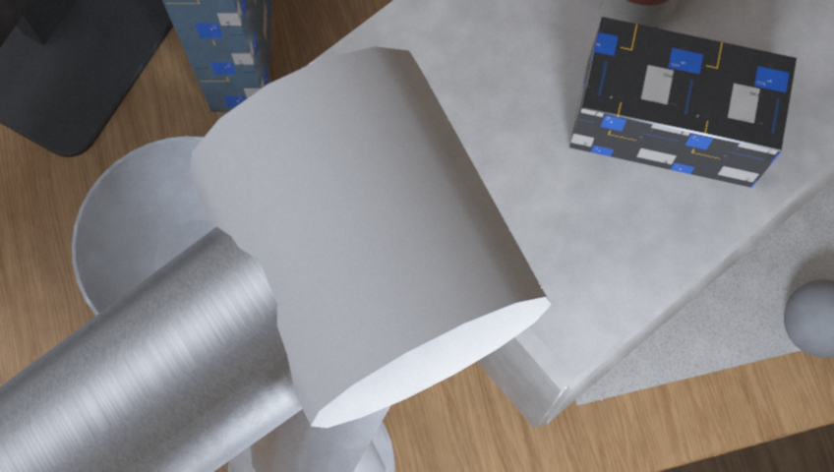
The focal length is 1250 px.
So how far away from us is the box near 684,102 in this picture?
Approximately 0.841m.
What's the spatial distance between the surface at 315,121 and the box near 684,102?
Approximately 0.440m.
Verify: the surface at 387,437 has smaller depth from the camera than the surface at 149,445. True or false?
False.
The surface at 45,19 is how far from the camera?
Approximately 1.140m.
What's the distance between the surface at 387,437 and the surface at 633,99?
Approximately 0.368m.
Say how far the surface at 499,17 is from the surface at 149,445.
Approximately 0.551m.
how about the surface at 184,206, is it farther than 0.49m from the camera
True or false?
True.
